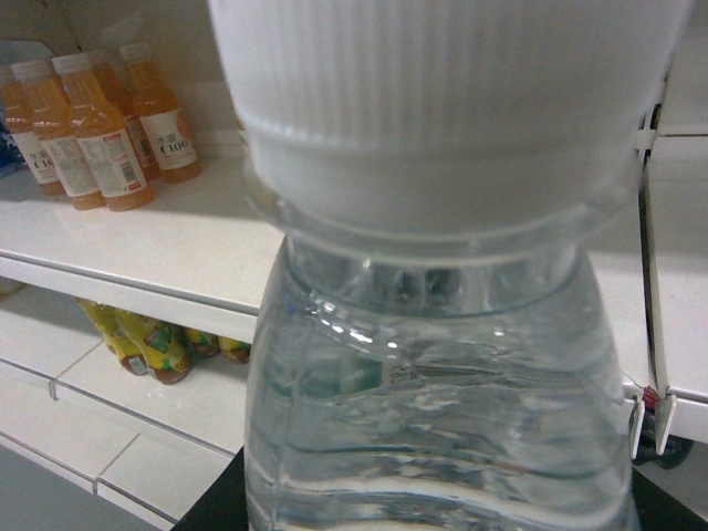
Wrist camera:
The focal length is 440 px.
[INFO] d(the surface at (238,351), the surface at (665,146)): 65.7 centimeters
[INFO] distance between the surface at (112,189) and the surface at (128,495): 63.7 centimeters
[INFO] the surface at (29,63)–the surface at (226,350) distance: 47.8 centimeters
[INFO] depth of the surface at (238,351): 74.0 centimeters
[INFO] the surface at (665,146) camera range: 48.1 centimeters
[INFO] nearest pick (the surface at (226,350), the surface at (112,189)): The surface at (112,189)
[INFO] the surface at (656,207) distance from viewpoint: 42.0 centimeters
